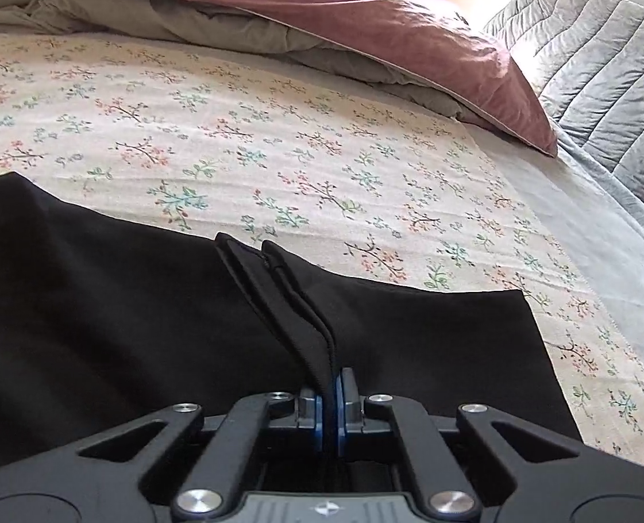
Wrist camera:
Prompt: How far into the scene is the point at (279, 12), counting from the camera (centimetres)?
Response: about 61.4 centimetres

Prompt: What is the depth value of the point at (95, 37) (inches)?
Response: about 20.6 inches

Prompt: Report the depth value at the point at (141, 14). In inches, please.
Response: about 21.3 inches

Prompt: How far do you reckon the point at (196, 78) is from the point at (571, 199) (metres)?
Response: about 0.698 metres

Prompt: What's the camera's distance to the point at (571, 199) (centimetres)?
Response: about 73.0 centimetres

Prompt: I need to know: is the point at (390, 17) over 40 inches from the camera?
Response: no

